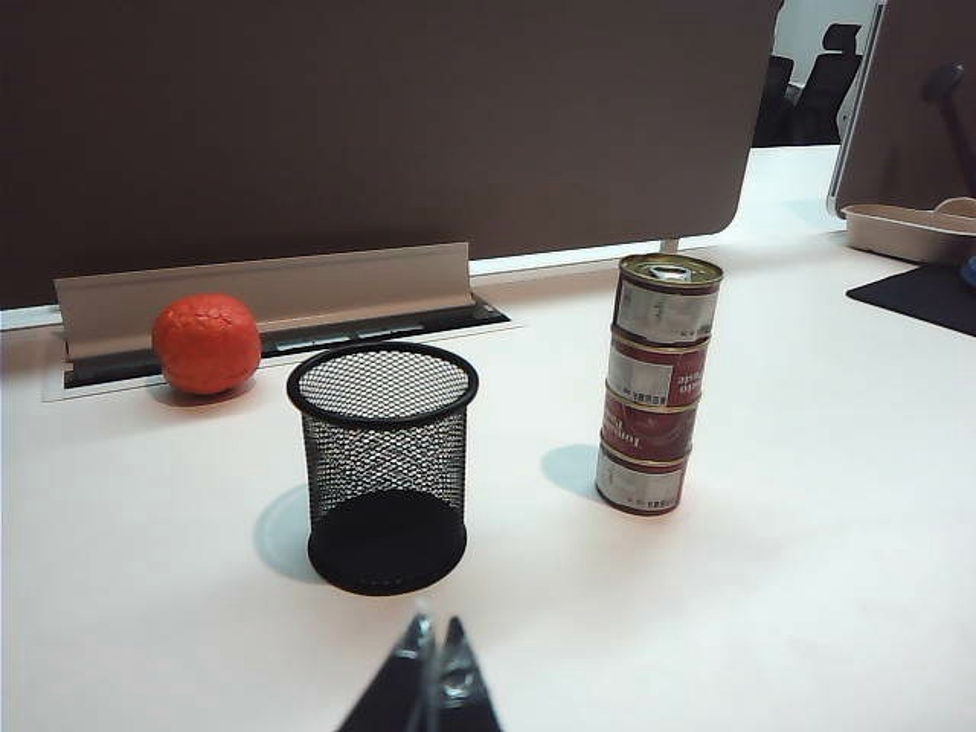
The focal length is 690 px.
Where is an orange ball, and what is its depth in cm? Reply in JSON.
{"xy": [205, 334], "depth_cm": 47.7}
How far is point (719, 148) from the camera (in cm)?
87.7
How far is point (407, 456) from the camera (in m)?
0.314
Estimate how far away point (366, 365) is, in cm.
37.0
